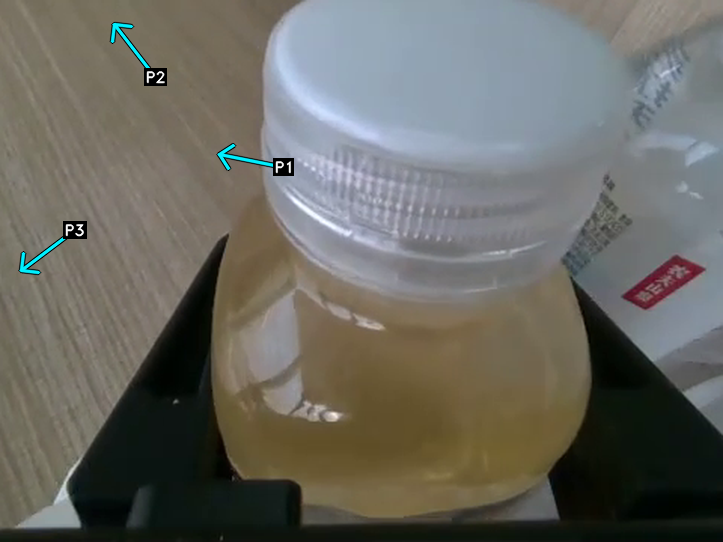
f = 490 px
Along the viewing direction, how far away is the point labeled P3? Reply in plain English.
In camera coordinates, the point labeled P3 has a depth of 0.210 metres.
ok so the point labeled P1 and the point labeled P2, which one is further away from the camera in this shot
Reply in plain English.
Comparing the point labeled P1 with the point labeled P2, the object at greater depth is the point labeled P2.
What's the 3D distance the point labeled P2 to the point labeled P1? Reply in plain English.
The point labeled P1 lies at a distance from the point labeled P2 of about 0.133 metres.
